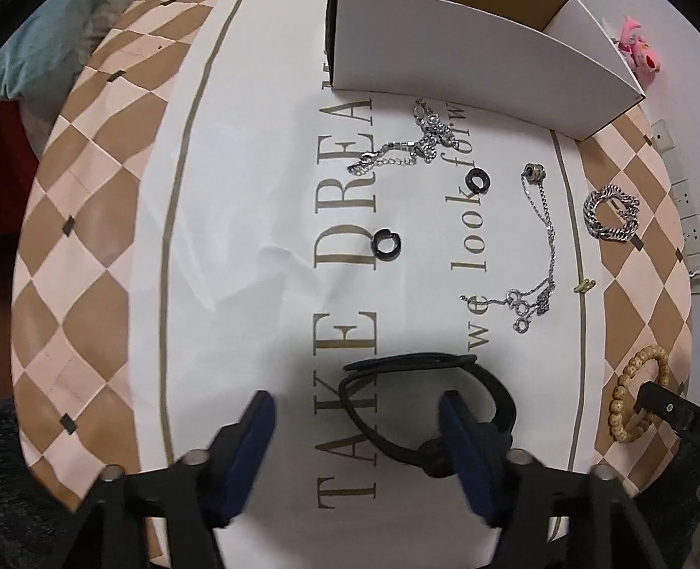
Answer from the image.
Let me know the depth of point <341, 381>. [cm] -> 13.0 centimetres
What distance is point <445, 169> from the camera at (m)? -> 0.149 metres
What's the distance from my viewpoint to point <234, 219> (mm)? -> 137 millimetres
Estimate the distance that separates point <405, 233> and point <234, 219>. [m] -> 0.080 metres
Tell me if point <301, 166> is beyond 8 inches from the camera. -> no
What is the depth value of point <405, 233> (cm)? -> 14.2 centimetres
